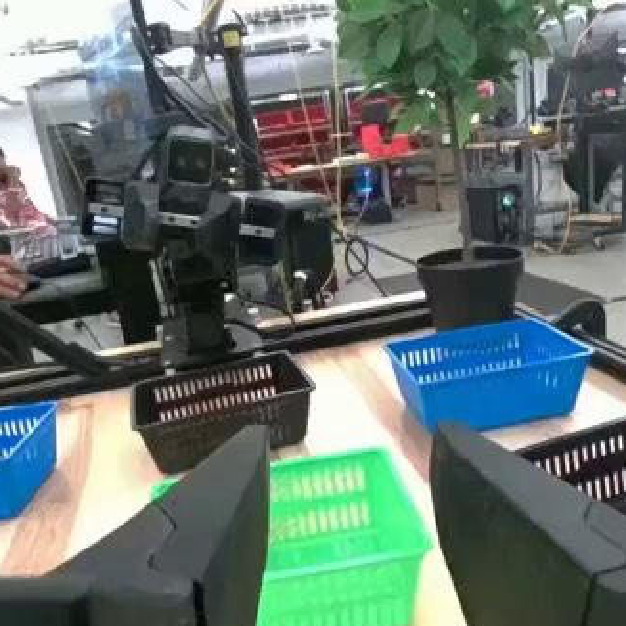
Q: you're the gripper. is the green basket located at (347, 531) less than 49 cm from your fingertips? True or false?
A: true
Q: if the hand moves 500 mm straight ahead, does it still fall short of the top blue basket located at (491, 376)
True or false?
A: false
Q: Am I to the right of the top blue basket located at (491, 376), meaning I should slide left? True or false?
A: false
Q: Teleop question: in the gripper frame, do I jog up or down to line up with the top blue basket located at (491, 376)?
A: down
